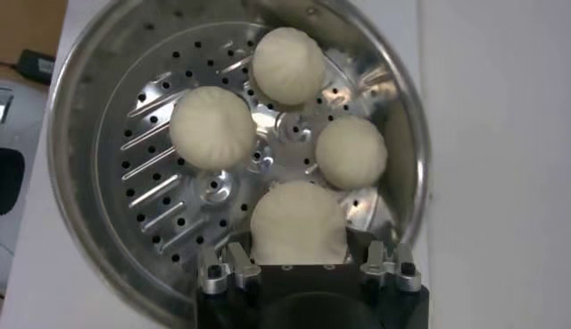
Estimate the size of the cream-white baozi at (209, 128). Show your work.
Physical size: about 7.2 cm
Endpoints: (169, 128), (255, 128)
Size in pixels = 255 - 169 = 86 px
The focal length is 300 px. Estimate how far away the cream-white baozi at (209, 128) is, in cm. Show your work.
Depth = focal length * physical size / size in pixels = 300 * 7.2 / 86 = 25.1 cm
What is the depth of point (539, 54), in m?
0.424
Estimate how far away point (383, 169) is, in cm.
29.3
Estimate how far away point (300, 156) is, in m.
0.306
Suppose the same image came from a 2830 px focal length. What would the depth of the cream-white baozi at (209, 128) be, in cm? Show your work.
Depth = focal length * physical size / size in pixels = 2830 * 7.2 / 86 = 236.9 cm
